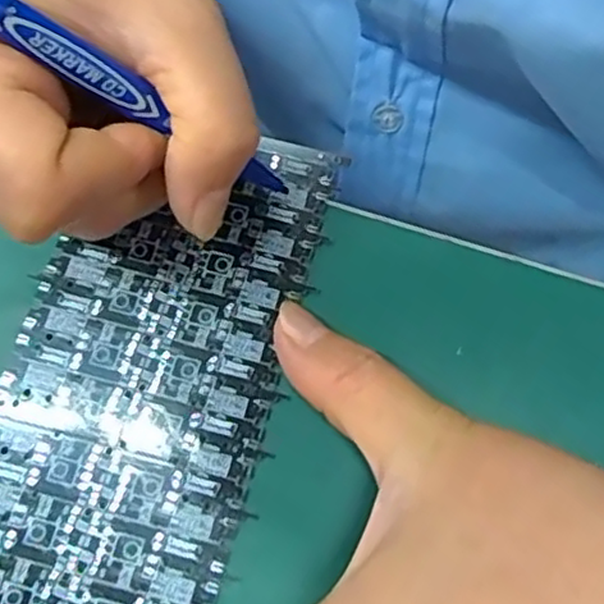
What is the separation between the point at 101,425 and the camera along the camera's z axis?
21.8cm

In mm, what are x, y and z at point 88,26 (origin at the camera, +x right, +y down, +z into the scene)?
(-49, -64, 170)

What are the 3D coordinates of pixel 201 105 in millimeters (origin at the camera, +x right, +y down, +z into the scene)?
(-24, -46, 173)

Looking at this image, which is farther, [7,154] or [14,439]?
[14,439]

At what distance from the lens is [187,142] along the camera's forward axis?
0.578 ft

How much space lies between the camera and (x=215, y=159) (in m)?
0.178

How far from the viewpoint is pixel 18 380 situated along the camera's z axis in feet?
0.725

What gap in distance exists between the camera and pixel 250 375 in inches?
8.64

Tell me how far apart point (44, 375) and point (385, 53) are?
0.489 ft

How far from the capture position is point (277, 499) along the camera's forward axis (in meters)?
0.216

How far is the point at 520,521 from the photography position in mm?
169

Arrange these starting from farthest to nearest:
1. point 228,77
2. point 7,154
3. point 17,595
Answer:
1. point 17,595
2. point 228,77
3. point 7,154

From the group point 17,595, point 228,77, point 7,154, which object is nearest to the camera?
point 7,154

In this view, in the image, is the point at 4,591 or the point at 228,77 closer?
the point at 228,77

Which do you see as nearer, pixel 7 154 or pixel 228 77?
pixel 7 154

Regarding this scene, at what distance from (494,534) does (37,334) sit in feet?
0.444

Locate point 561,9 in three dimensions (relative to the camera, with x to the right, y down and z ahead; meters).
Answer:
(0.063, -0.071, 0.171)

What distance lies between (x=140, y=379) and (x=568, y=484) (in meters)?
0.117

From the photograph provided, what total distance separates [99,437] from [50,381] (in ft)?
0.069

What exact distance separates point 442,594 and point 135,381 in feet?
0.332

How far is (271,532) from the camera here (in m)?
0.215

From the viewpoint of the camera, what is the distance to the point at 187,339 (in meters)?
0.222

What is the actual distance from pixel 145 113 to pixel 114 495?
0.338 ft
